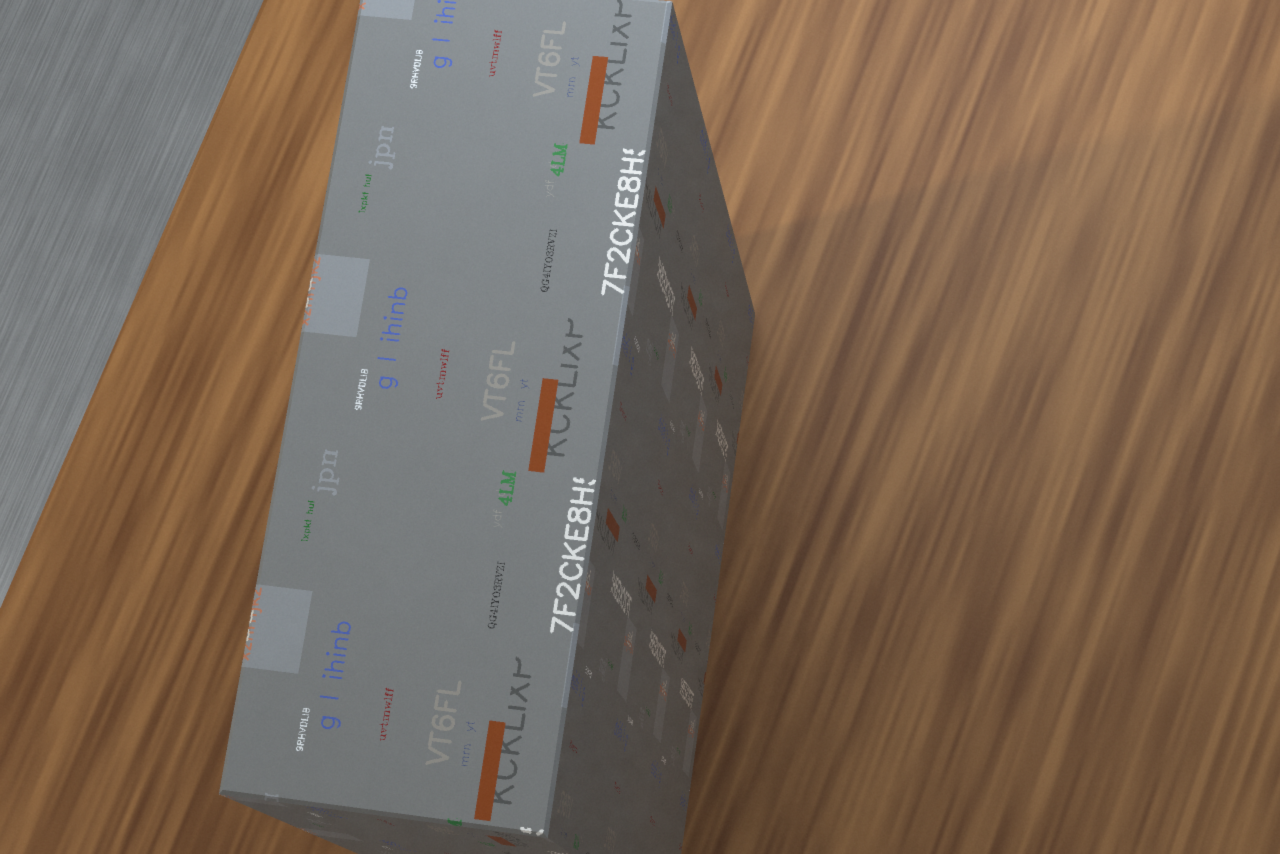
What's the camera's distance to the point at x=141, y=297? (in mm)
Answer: 744 mm.
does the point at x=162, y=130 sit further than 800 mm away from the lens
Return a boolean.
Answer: True
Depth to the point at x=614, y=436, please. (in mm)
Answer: 506 mm.
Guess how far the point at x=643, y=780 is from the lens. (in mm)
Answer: 600 mm.
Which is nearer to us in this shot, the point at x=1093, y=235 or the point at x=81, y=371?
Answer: The point at x=1093, y=235.
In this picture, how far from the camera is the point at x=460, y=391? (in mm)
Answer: 503 mm.
